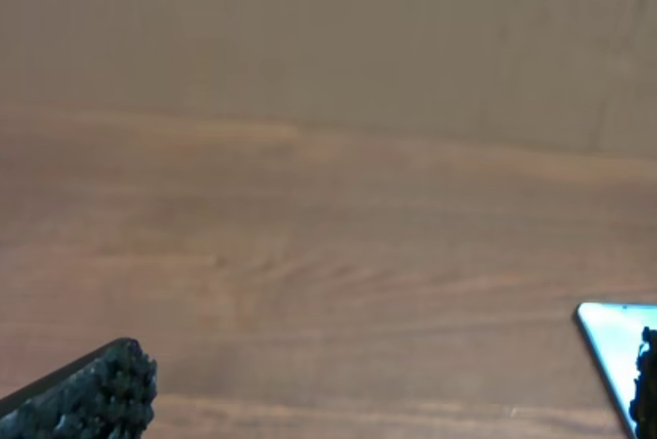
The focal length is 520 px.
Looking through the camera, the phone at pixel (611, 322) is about 37 cm away.
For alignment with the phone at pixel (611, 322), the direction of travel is right.
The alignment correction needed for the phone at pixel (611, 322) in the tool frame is 15 cm right and 18 cm down.
